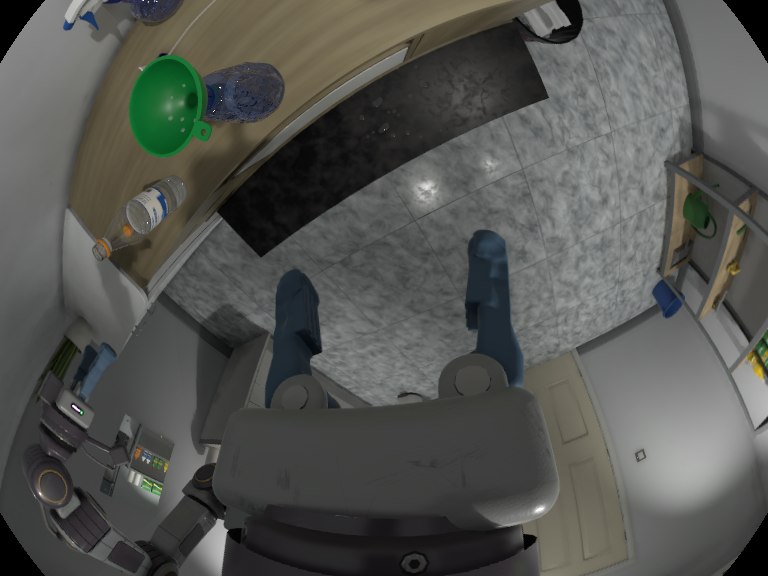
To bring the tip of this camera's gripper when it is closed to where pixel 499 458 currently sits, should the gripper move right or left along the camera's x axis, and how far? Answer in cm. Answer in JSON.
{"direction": "right", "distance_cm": 1.7}

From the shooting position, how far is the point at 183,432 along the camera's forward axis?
1363 millimetres

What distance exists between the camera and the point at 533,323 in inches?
70.49

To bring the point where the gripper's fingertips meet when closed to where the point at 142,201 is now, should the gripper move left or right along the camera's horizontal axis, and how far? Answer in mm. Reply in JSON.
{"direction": "left", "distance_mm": 375}

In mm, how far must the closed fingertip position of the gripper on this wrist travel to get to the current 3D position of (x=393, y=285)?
1453

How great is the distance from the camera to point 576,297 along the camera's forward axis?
161.1cm

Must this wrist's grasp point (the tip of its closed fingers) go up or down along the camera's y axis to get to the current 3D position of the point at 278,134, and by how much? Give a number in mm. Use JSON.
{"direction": "up", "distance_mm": 304}

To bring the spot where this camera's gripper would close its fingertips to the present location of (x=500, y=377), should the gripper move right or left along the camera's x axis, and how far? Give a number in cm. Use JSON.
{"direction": "right", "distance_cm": 2.7}

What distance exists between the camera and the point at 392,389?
2.43m

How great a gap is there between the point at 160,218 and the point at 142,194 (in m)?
0.05

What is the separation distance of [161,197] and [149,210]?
0.04 metres

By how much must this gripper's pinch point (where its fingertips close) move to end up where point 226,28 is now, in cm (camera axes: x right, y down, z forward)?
(-23.0, -36.6, 8.4)

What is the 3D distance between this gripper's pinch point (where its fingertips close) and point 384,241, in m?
1.28

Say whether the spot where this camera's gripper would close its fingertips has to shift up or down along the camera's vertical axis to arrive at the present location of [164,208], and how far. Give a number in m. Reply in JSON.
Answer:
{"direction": "up", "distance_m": 0.122}

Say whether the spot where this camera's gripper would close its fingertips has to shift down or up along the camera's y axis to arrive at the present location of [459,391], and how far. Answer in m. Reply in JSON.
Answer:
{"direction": "down", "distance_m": 0.035}

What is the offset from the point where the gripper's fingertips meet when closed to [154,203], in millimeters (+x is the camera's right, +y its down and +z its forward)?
(-366, -125, 178)

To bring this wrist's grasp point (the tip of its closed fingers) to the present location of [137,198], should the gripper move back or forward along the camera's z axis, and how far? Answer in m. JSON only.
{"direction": "forward", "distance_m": 0.153}

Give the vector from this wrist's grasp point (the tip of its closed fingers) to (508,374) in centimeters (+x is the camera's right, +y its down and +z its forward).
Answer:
(3.1, 3.2, -6.0)

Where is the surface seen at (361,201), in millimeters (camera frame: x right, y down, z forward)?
(-107, -413, 1232)
